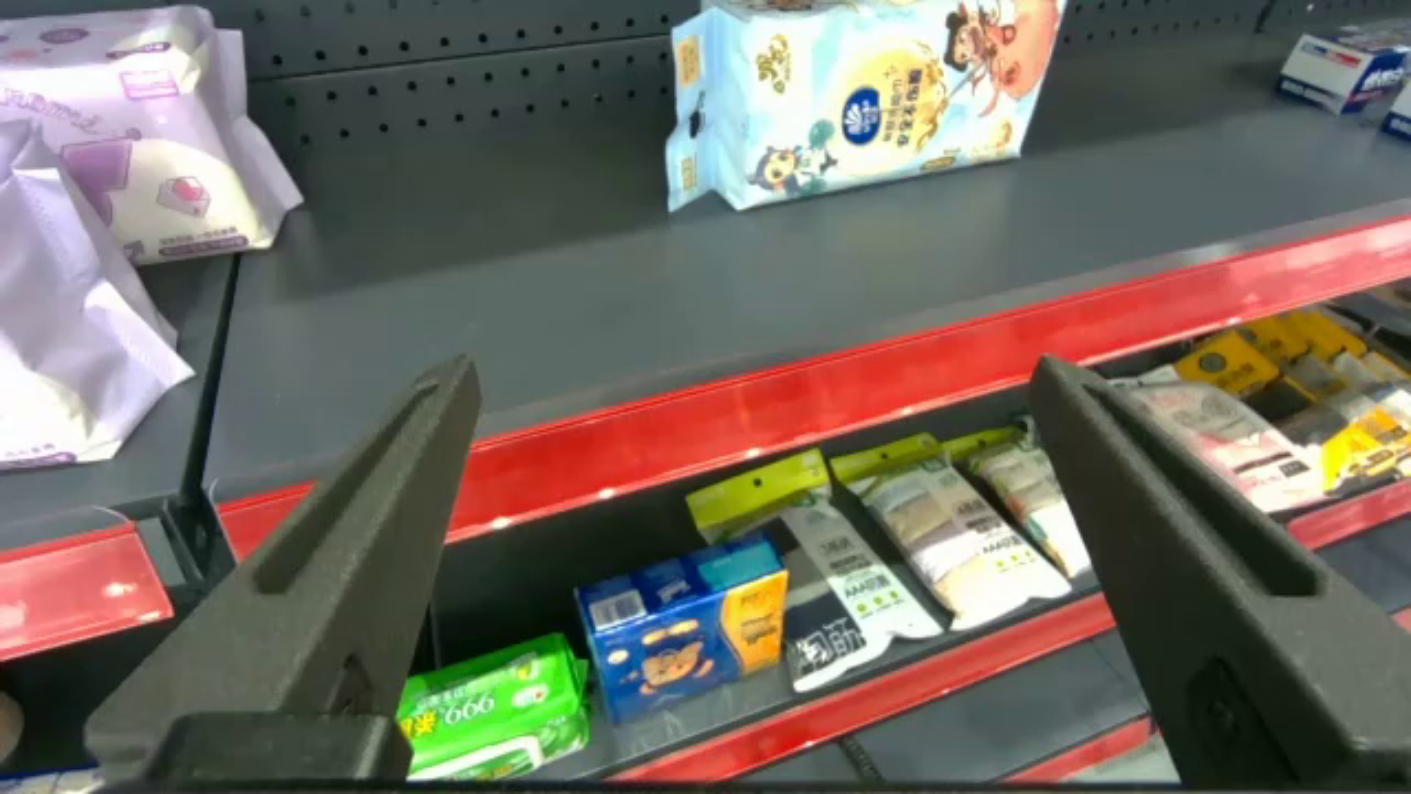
Q: If one person said the green pack at column 492, row 715 is left of the shelved pack at column 845, row 95 and another said the shelved pack at column 845, row 95 is left of the green pack at column 492, row 715, which claim would be wrong, the first claim or the second claim? Return JSON.
A: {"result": "the second claim"}
Q: Does moving the shelved pack at column 845, row 95 a short way to the left in the image take it farther from the green pack at column 492, row 715? Return JSON.
A: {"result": "no"}
Q: Taking the top-left corner as the origin, which would have the maximum y pixel coordinate, the shelved pack at column 845, row 95 or the green pack at column 492, row 715? Return JSON.
A: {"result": "the green pack"}
